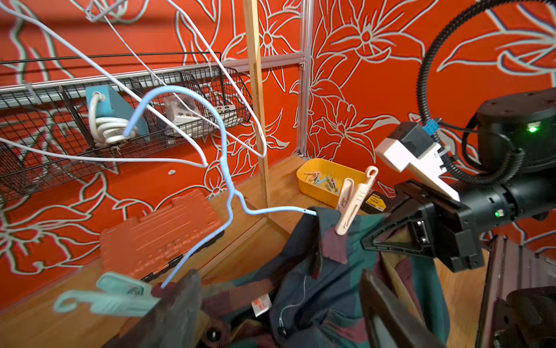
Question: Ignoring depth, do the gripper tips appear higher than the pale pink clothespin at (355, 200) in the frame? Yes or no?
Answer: No.

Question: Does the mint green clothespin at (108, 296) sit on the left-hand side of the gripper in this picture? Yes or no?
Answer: yes

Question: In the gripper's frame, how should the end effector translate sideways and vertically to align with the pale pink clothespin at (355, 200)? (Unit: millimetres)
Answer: Move the gripper 78 millimeters right and 34 millimeters down.

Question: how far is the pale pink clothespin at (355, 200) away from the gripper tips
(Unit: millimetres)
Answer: I'd put it at 137 millimeters.

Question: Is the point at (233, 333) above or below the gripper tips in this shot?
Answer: In the shot, the point at (233, 333) is below the gripper tips.

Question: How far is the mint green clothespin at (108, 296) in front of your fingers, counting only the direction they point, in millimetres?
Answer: 26 millimeters forward.

